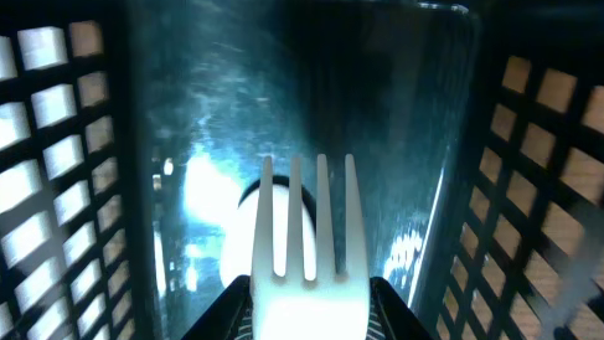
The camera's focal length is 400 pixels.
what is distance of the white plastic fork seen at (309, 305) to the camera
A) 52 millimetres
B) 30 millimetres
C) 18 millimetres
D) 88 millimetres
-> D)
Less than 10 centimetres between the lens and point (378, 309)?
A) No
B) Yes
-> B)
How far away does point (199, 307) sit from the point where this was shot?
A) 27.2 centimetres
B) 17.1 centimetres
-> B)
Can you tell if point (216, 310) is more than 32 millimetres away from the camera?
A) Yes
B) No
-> A)
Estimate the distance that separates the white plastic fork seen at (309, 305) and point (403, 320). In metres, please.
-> 0.022 metres
